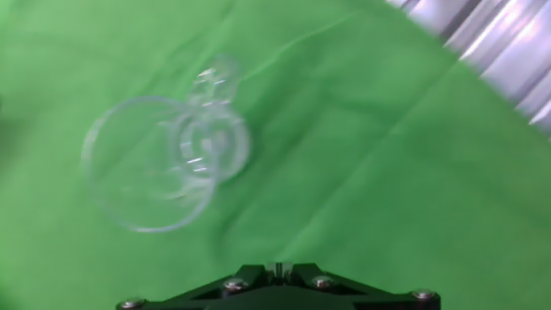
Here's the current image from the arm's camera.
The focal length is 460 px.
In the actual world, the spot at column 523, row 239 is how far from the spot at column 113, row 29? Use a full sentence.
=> The 3D distance between the spot at column 523, row 239 and the spot at column 113, row 29 comes to 0.415 meters.
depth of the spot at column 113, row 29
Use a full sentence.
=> As far as I can tell, the spot at column 113, row 29 is 0.434 meters from the camera.
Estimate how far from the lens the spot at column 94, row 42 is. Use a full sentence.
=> The camera depth at the spot at column 94, row 42 is 0.439 meters.
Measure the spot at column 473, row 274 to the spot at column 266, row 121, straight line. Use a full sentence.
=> The spot at column 473, row 274 and the spot at column 266, row 121 are 0.230 meters apart.
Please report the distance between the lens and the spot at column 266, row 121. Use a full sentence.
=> The spot at column 266, row 121 appears at a camera distance of 0.420 meters.
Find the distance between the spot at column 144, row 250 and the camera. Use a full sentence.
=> The range from the camera to the spot at column 144, row 250 is 0.460 meters.
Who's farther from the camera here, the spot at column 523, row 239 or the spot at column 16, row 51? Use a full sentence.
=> Between the spot at column 16, row 51 and the spot at column 523, row 239, the one that lies farther from the camera is the spot at column 16, row 51.
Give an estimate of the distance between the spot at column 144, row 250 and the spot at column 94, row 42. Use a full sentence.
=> The segment joining the spot at column 144, row 250 and the spot at column 94, row 42 has a length of 0.207 meters.
